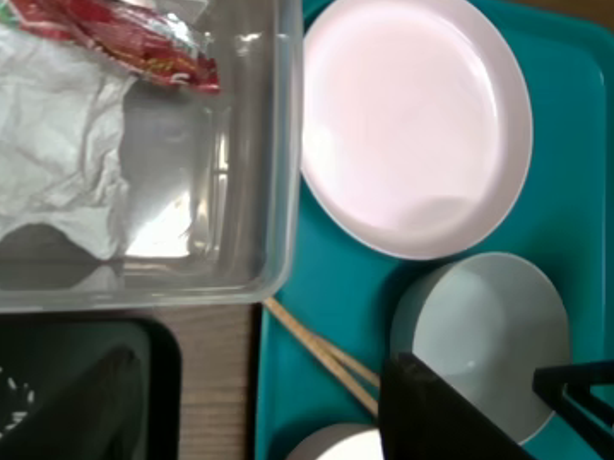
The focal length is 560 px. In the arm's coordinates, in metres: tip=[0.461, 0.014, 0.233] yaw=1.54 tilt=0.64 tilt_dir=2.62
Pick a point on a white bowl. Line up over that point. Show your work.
White bowl: pixel (416, 89)
Going straight down, the gripper lands at: (126, 276)
Gap right in the image ≈ 0.194 m
Gap up in the image ≈ 0.124 m
Image right, in the arm's axes = (cos(yaw), sin(yaw)) = (cos(1.54), sin(1.54)) = (0.031, 1.000)
Image up, in the arm's axes = (-sin(yaw), cos(yaw)) = (-1.000, 0.031)
Move = gap right × image right + gap up × image up = 0.194 × (0.031, 1.000) + 0.124 × (-1.000, 0.031) = (-0.118, 0.198) m
New position = tip + move = (0.461, 0.014) + (-0.118, 0.198) = (0.343, 0.212) m
Distance to move = √((-0.118)² + 0.198²) = 0.230 m
Already lined up (within 0.02 m)? 0.230 ≥ 0.02, so no
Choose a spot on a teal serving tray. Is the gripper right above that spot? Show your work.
Teal serving tray: pixel (566, 228)
Going straight down, the gripper lands at: (126, 276)
Gap right in the image ≈ 0.330 m
Gap up in the image ≈ 0.029 m
Image right, in the arm's axes = (cos(yaw), sin(yaw)) = (cos(1.54), sin(1.54)) = (0.031, 1.000)
Image up, in the arm's axes = (-sin(yaw), cos(yaw)) = (-1.000, 0.031)
Move = gap right × image right + gap up × image up = 0.330 × (0.031, 1.000) + 0.029 × (-1.000, 0.031) = (-0.019, 0.331) m
New position = tip + move = (0.461, 0.014) + (-0.019, 0.331) = (0.442, 0.345) m
Distance to move = √((-0.019)² + 0.331²) = 0.332 m
Lined up (within 0.02 m)? 0.332 ≥ 0.02, so no
